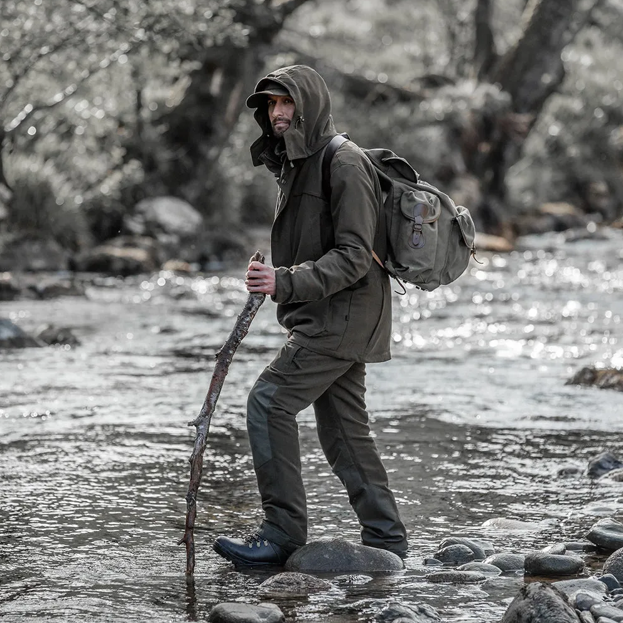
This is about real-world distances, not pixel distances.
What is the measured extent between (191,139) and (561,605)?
34.5 meters

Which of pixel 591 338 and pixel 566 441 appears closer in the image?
pixel 566 441

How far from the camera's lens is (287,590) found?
28.9ft

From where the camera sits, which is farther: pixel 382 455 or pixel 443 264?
pixel 382 455

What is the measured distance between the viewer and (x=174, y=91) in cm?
4385

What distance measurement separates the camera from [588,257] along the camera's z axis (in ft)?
128

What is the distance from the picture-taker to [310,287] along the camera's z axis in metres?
8.80

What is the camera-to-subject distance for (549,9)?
44.8 metres

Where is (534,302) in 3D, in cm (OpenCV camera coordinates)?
(271, -11, 2915)

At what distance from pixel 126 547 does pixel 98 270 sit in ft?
82.4

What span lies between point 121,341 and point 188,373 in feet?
12.1

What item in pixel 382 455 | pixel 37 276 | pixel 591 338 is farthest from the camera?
pixel 37 276

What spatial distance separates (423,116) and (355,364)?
41.2m

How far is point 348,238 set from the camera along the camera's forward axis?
8.90 meters

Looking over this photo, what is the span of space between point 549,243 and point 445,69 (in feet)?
79.9

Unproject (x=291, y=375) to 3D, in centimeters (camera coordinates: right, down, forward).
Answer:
(-8, 25, 926)

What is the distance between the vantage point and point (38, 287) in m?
29.9

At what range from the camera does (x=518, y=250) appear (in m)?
42.1

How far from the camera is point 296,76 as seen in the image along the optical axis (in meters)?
9.04

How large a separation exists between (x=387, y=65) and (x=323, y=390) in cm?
5993

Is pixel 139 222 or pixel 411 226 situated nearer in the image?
pixel 411 226

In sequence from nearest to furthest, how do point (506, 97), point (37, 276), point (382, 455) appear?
1. point (382, 455)
2. point (37, 276)
3. point (506, 97)

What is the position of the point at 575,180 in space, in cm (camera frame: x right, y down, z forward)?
(642, -318, 5821)
